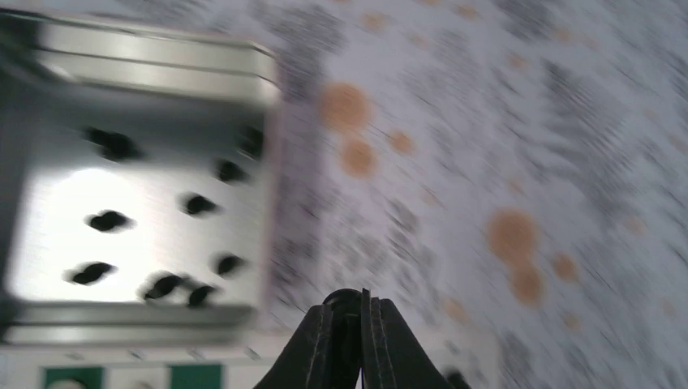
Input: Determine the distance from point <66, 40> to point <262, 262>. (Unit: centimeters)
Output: 19.0 centimeters.
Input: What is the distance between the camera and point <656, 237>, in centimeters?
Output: 31.1 centimeters.
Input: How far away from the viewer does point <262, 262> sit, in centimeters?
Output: 24.7 centimeters.
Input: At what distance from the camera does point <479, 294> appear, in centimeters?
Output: 27.5 centimeters.
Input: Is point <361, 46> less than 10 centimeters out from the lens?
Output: No.
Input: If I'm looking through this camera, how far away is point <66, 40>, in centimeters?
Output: 22.0 centimeters.
